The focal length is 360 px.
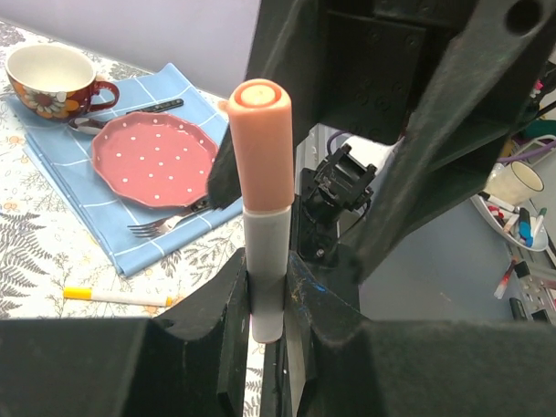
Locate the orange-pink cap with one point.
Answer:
(259,129)

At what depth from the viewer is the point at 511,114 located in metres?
0.123

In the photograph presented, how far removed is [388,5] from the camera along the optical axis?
0.432ft

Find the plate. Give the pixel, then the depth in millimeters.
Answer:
(154,156), 563 millimeters

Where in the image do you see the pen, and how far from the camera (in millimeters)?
(264,265), 117 millimeters

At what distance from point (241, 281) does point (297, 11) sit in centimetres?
9.1

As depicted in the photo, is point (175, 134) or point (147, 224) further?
point (175, 134)

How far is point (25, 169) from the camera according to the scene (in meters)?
0.481

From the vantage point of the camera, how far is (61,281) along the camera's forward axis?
0.415m

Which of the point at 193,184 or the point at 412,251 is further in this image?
the point at 412,251

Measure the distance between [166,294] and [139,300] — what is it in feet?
0.112

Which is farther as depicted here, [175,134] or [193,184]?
[175,134]

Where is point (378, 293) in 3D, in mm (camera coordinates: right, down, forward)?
(163, 138, 580)

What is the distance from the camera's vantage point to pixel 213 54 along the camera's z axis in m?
0.708

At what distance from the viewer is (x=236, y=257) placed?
12.9 cm

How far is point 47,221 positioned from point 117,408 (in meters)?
0.509

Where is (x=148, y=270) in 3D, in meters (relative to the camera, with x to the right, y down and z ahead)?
(-0.169, 0.081, 0.462)

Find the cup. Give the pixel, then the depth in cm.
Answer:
[49, 92], 47.3 cm

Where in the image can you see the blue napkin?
(68, 165)

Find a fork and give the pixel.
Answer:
(168, 224)

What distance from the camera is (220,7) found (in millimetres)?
643

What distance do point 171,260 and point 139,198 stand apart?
0.103 meters

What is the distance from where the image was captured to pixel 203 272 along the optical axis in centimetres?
48.9
